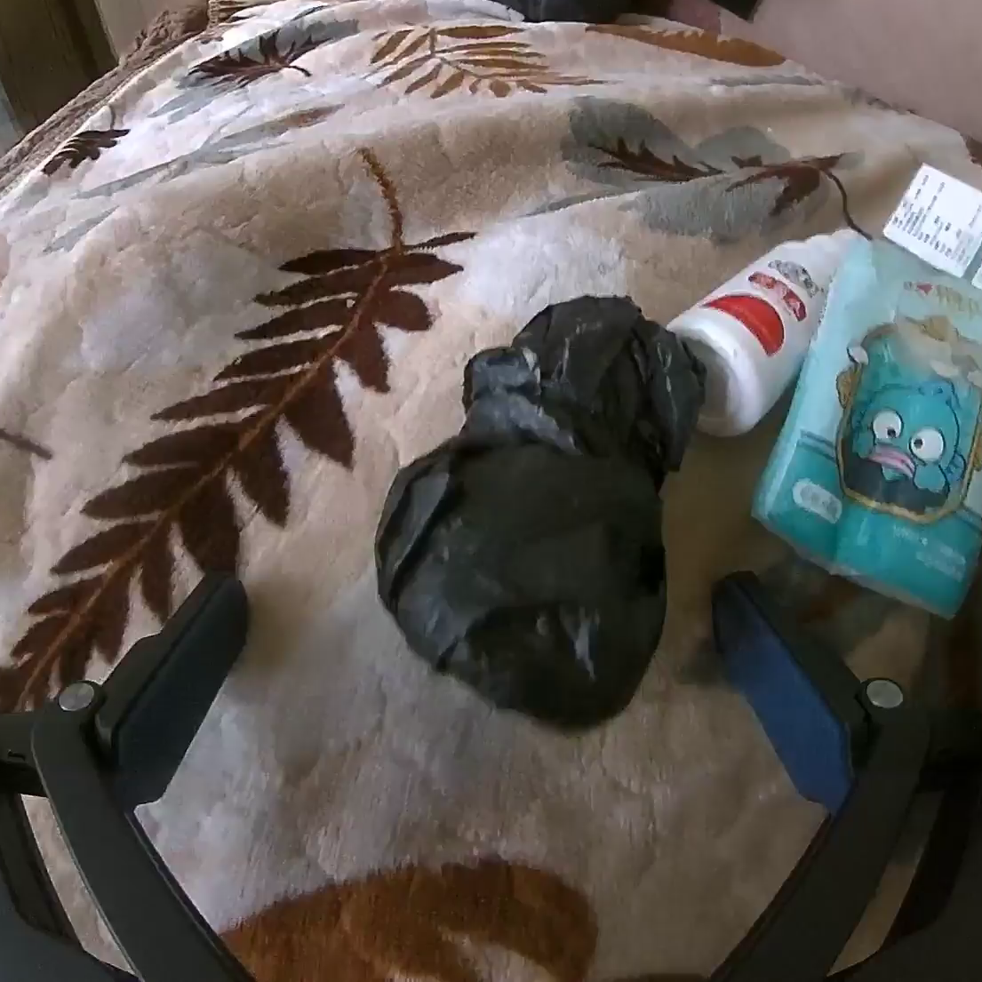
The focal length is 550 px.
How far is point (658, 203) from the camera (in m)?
0.154
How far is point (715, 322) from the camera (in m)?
0.108
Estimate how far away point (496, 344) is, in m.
0.132
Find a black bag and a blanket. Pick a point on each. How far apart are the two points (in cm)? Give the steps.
Black bag: pixel (520, 558), depth ≈ 7.6 cm
Blanket: pixel (184, 354), depth ≈ 13.5 cm
Gap across the image ≈ 9.6 cm
Depth gap = 13.5 − 7.6 = 5.9 cm
Straight-line distance = √(gap across the image² + depth gap²) = √(9.6² + 5.9²) = 11.3 cm
